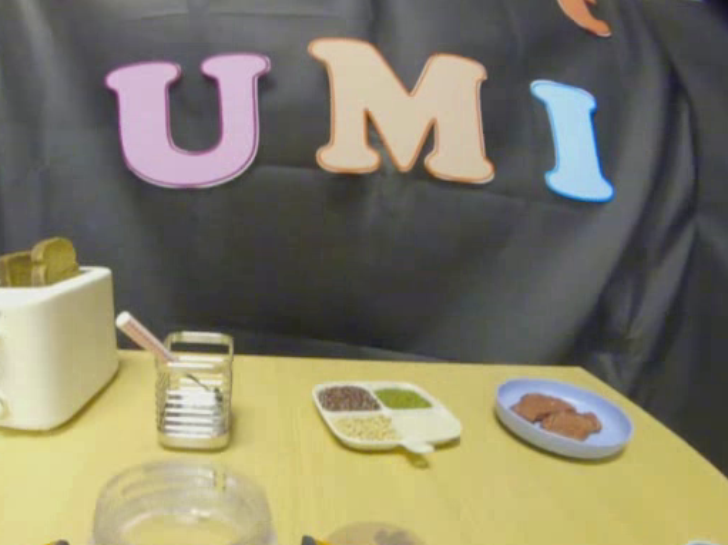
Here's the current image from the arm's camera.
How far would I have to move to get from the toaster @ (33, 346) to the surface at (170, 397) in a straight line?
A straight line from the toaster @ (33, 346) to the surface at (170, 397) would be 136mm long.
From the camera, how far is the surface at (170, 397)?
In camera coordinates, the surface at (170, 397) has a depth of 371mm.
Tell me the distance between the camera and the plate @ (564, 419).
In this image, the depth of the plate @ (564, 419) is roughly 532mm.
What's the range from the camera to the toaster @ (33, 346)?
The toaster @ (33, 346) has a depth from the camera of 321mm.
